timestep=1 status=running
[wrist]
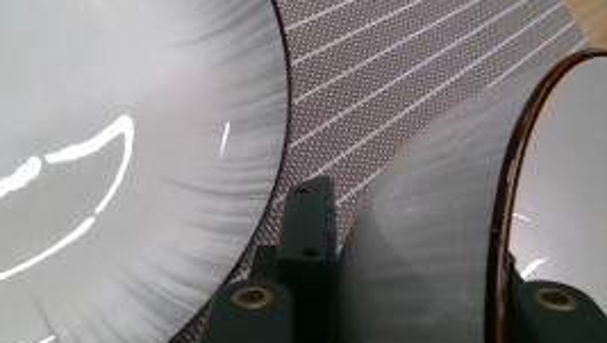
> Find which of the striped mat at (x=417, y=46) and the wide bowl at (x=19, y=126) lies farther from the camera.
The striped mat
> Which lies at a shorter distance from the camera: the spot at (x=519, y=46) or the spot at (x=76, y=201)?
The spot at (x=76, y=201)
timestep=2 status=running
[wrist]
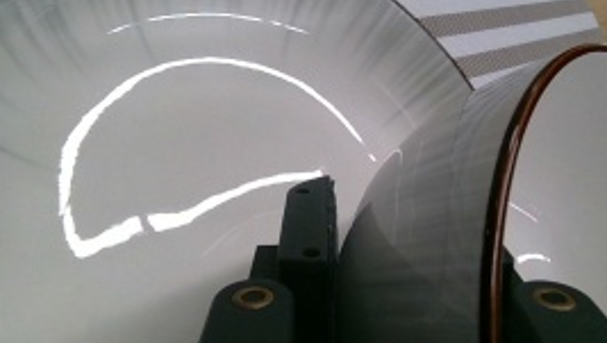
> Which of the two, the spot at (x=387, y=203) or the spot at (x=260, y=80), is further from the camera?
The spot at (x=260, y=80)
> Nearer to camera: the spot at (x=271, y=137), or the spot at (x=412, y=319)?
The spot at (x=412, y=319)
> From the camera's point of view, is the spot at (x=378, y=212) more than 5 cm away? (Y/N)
Y
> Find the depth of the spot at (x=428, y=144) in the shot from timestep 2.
9.2 cm
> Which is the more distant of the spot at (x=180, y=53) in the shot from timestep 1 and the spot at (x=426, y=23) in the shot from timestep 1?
The spot at (x=426, y=23) in the shot from timestep 1
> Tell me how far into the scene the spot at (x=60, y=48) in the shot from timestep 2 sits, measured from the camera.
12.6 cm
